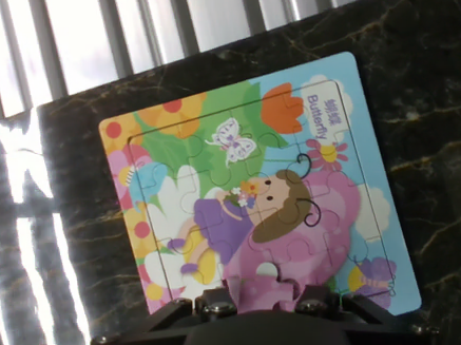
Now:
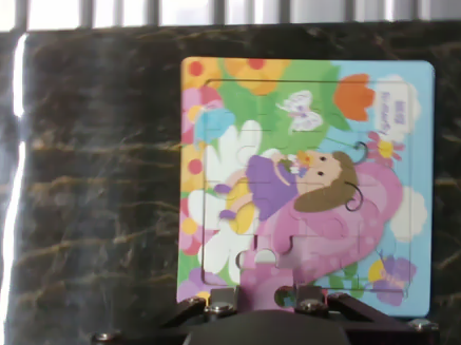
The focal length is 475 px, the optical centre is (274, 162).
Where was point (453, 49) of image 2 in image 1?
[369, 28]
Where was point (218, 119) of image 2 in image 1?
[151, 174]
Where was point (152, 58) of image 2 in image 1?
[71, 131]
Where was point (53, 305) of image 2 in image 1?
out of view
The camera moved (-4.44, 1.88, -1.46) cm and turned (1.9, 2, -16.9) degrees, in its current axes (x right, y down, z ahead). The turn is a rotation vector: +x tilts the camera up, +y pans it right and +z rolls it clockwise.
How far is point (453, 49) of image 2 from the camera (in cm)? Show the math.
In image 1: (369, 28)
Lens distortion: small
Corrected for the turn = (369, 28) rotated by (-1.9, -2, 16.9) degrees = (383, 76)
Disparity in x = 383 - 453 = -70 px
Pixels from centre = 383 - 274 = 109 px
Depth = (focal length × move right - pixels from centre × move ahead) / disparity = (475 × (-4.44) - 109 × (-1.46)) / (-70) = (-2109 - (-159.14)) / (-70) = -1949.86 / (-70) = 27.9 cm
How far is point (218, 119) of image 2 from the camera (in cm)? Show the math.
In image 1: (151, 174)
Lens distortion: small
Corrected for the turn = (151, 174) rotated by (-1.9, -2, 16.9) degrees = (133, 151)
Disparity in x = 133 - 218 = -85 px
Pixels from centre = 133 - 274 = -141 px
Depth = (focal length × move right - pixels from centre × move ahead) / disparity = (475 × (-4.44) - (-141) × (-1.46)) / (-85) = (-2109 - 205.86) / (-85) = -2314.86 / (-85) = 27.2 cm
